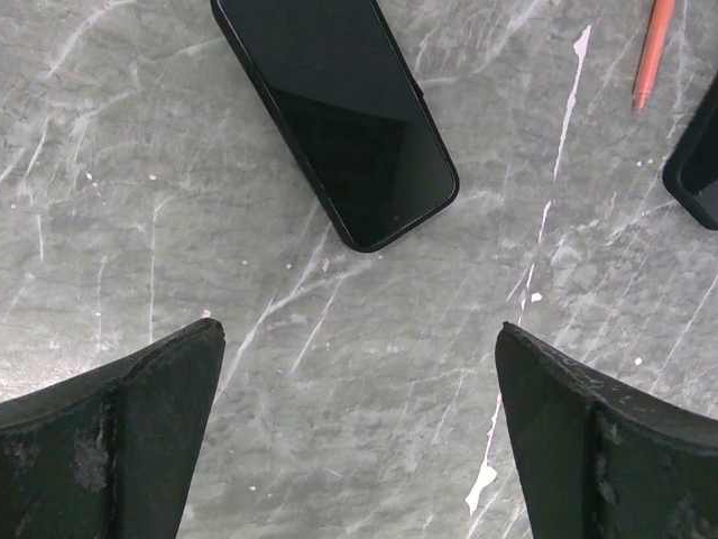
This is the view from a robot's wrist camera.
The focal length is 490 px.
Looking at the gripper, is the black case at pixel (226,25) off to its left or its right?

Left.

How far forward of the tool tip is the phone at pixel (314,47), along the tool axis? A rough figure will do. Say it as you would aloud.

Fifteen centimetres.

Find the depth of the black case at pixel (226,25). A rough figure will do. Say it as you would aloud.

Twenty-two centimetres.

Left or right: where is the phone at pixel (314,47) relative to the jaws?

Left.

